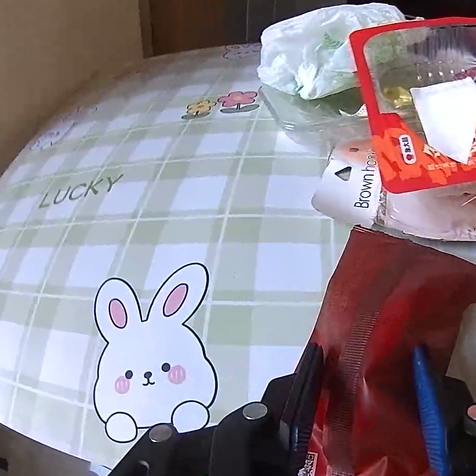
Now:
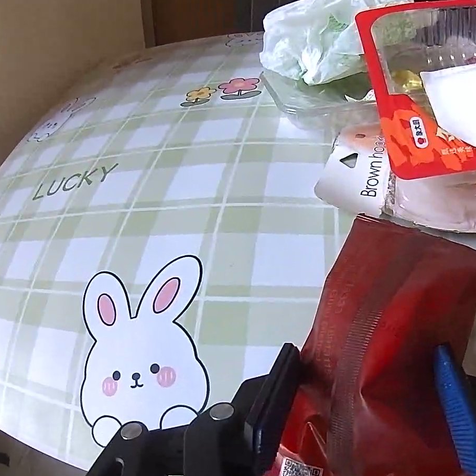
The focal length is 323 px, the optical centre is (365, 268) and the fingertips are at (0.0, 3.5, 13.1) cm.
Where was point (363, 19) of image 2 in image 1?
[356, 38]
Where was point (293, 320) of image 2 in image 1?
[294, 322]
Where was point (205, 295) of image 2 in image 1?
[212, 299]
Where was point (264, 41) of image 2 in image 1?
[261, 55]
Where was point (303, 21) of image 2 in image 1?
[299, 38]
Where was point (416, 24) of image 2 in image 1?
[407, 41]
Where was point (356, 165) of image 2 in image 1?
[350, 178]
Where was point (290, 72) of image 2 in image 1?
[286, 87]
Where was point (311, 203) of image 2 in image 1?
[309, 214]
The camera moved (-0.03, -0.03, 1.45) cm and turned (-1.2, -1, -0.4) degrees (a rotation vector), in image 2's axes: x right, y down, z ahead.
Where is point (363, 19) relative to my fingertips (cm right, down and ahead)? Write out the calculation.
Match in image 1: (356, 38)
Lens distortion: too large to triangulate
Depth by eye ≈ 16.7 cm
Right of the camera ≈ -0.2 cm
Down from the camera ≈ -16.4 cm
From the fingertips = (right, down, depth) − fingertips = (-0.2, -16.4, 16.7) − (0.0, 3.5, 13.1) = (-0.2, -19.9, 3.6) cm
Would the fingertips close on that exact spot? no
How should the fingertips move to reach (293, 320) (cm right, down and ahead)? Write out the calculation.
Match in image 1: (294, 322)
Lens distortion: small
With the camera's turn undone = (294, 322) rotated by (1.2, 1, 0.4) degrees = (300, 314)
Disparity in x = 300 − 293 = 7 px, too small to triangulate
Depth by eye ≈ 13.9 cm
Right of the camera = (x − centre x) × depth / focal length = (293 − 365) × 13.9 / 323 = -3.1 cm
Down from the camera = (y − centre y) × depth / focal length = (320 − 268) × 13.9 / 323 = 2.2 cm
From the fingertips = (right, down, depth) − fingertips = (-3.1, 2.2, 13.9) − (0.0, 3.5, 13.1) = (-3.1, -1.3, 0.8) cm
Would the fingertips close on that exact spot? maybe
